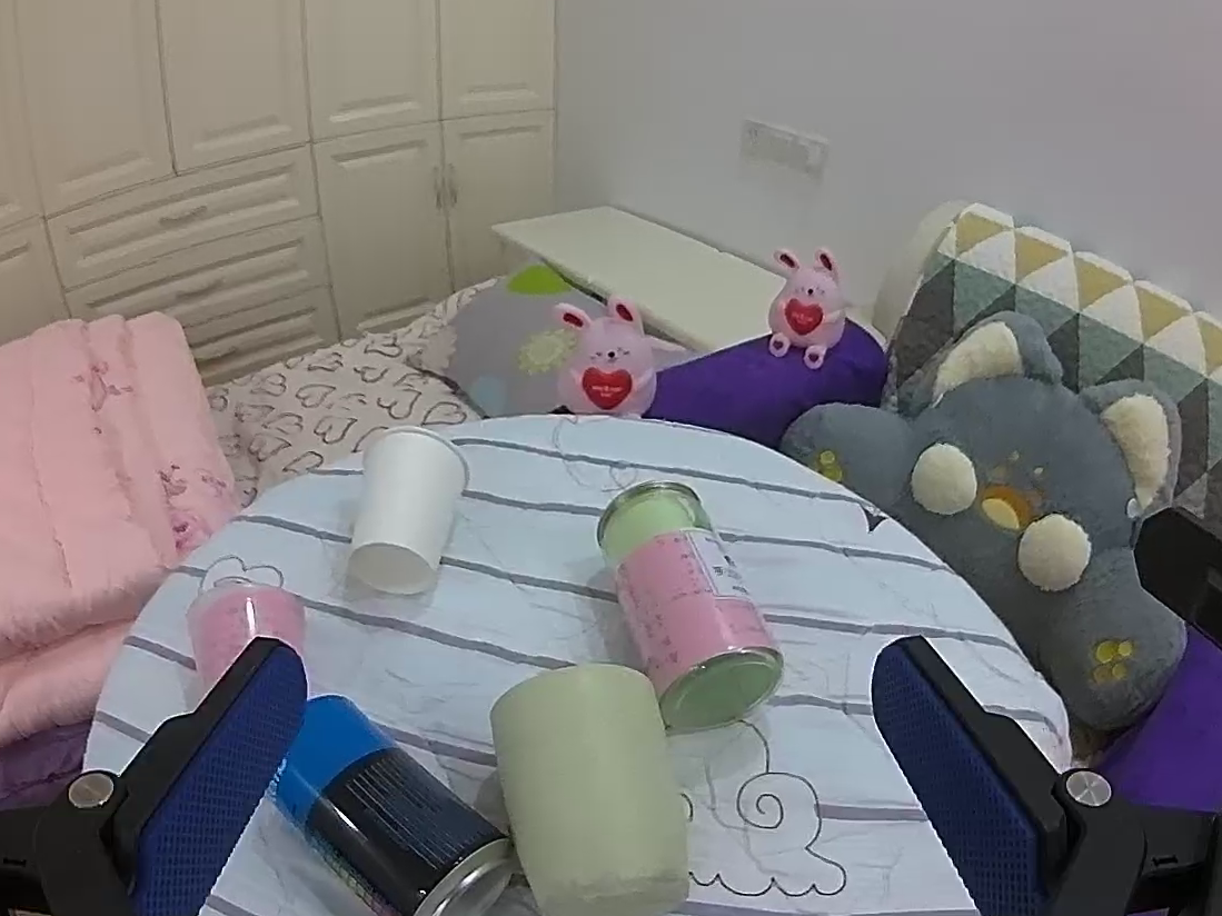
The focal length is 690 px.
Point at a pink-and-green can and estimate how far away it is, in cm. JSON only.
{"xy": [689, 605], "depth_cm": 32.5}
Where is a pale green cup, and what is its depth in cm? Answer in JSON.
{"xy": [589, 799], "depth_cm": 23.9}
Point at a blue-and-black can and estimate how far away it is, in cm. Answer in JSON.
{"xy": [378, 810], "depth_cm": 23.4}
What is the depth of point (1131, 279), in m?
0.757
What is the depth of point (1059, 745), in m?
0.308
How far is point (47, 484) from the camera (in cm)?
73.9
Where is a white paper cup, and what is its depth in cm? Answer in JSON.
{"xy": [406, 510], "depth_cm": 39.5}
